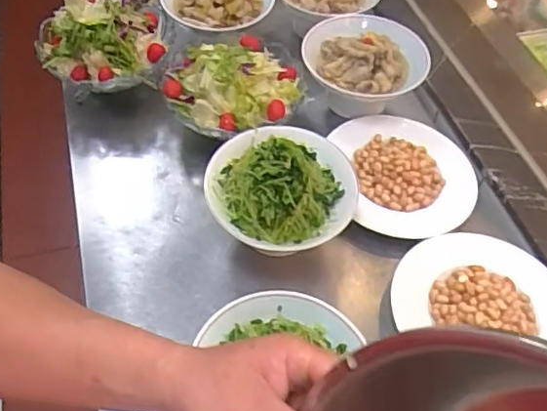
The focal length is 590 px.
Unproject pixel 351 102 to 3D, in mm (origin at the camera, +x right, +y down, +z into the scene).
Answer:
(125, -168, 957)

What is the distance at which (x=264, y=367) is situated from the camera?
0.369 m

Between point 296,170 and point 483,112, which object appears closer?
point 296,170

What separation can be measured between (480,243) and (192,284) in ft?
1.295

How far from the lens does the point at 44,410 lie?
3.929 feet

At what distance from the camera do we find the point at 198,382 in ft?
1.204

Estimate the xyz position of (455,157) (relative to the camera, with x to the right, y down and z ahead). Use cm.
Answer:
(28.2, -7.5, 93.3)

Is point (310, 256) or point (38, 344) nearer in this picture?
point (38, 344)

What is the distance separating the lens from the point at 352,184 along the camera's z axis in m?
0.799

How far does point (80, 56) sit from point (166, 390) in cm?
68.2

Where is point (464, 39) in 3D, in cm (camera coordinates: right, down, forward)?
(36.2, -31.6, 112.9)

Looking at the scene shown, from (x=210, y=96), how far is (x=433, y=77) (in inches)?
16.20

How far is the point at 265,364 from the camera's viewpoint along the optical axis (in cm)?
37.0

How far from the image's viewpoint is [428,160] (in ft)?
2.955

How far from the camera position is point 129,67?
2.970 ft

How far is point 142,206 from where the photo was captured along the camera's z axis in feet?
2.865

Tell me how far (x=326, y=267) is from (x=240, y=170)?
0.619 feet

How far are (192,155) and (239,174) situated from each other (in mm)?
219

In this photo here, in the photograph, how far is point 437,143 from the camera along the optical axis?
93.9 cm

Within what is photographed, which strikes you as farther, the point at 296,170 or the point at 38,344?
the point at 296,170

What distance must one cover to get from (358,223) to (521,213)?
0.254 m

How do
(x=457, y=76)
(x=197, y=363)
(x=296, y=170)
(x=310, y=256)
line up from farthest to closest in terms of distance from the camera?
(x=457, y=76) → (x=310, y=256) → (x=296, y=170) → (x=197, y=363)

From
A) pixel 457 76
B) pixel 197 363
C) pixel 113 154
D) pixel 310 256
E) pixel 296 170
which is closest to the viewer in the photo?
pixel 197 363
